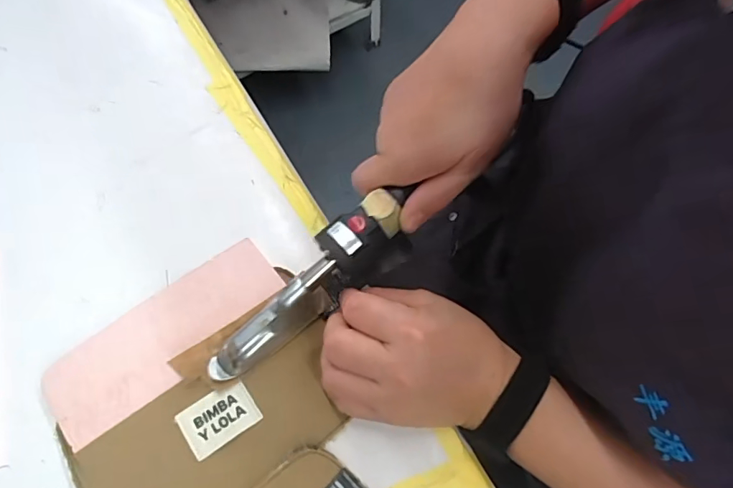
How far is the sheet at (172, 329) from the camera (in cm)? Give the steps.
Endpoints: (50, 417), (271, 267)
Real size ≈ 19.3 cm
Apparent size = sqrt((271 - 50)^2 + (417 - 267)^2) = 267 px
Focal length ≈ 490 px
Distance = focal length * real size / apparent size = 490 * 19.3 / 267 = 35.4 cm
